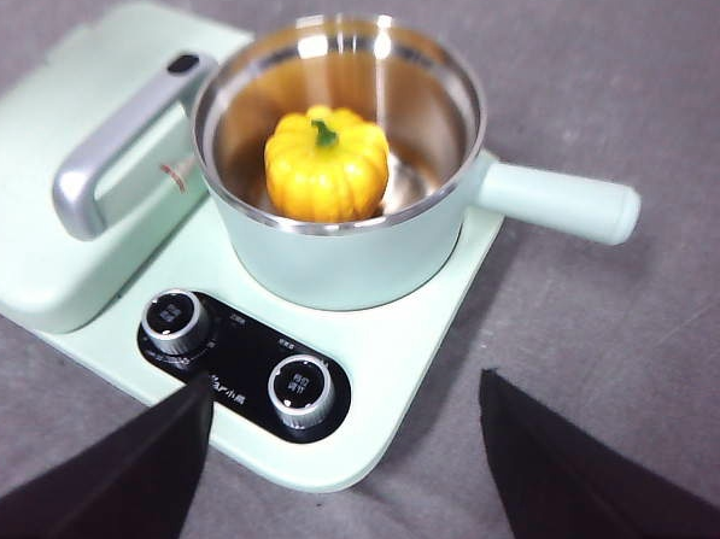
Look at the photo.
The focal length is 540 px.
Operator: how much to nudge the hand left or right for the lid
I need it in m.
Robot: left 0.188
